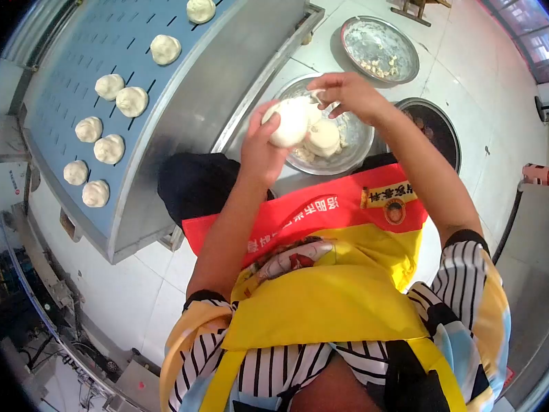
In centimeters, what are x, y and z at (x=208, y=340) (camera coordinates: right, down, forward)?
(-7.8, 15.4, 19.7)

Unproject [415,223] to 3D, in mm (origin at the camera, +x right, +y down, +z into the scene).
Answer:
(307, 38, 382)

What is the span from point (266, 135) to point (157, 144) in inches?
9.83

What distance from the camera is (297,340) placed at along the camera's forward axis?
0.566 feet

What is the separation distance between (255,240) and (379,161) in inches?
16.99

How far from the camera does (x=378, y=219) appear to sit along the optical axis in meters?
0.44

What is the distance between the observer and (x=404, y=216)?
15.75 inches

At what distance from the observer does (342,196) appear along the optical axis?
1.589 ft

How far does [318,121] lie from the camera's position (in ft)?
2.46

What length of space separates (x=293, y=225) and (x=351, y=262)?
0.492 ft

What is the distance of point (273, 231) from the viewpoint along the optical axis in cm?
48.0

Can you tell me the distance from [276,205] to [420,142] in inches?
13.82

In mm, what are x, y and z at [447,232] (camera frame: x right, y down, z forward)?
(257, 40, 233)

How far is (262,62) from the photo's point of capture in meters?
0.62

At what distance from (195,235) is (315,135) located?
1.816ft

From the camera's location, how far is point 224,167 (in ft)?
1.56

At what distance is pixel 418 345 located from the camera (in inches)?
5.46
